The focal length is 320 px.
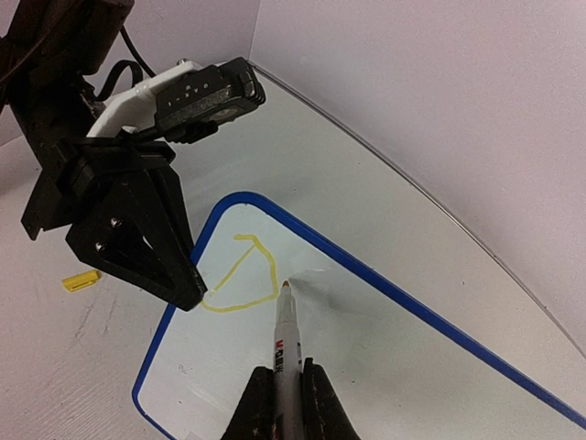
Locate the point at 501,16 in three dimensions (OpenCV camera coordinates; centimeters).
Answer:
(30.1, -28.7, 30.3)

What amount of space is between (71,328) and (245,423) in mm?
291

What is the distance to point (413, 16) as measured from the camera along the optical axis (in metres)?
0.399

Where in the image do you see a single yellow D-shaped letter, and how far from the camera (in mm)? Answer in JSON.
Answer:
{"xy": [240, 280], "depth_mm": 160}

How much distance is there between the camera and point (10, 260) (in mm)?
274

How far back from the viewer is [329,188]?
1.515 ft

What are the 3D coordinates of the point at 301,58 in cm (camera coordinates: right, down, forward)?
(3.4, -34.2, 60.2)

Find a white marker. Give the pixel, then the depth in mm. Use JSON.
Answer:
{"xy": [286, 335], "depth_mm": 108}

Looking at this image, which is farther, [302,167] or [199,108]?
[302,167]

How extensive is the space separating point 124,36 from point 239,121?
1.020ft

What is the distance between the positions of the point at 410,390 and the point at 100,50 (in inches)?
10.43

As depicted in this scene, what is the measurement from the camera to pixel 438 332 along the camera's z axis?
132 mm

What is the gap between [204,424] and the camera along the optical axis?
0.190m

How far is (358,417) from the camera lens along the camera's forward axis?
154 mm

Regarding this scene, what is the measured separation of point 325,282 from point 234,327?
0.059 metres

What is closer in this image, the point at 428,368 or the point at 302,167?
the point at 428,368

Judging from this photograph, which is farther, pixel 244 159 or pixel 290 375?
pixel 244 159

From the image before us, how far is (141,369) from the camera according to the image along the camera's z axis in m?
0.199

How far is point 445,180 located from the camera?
0.507 meters
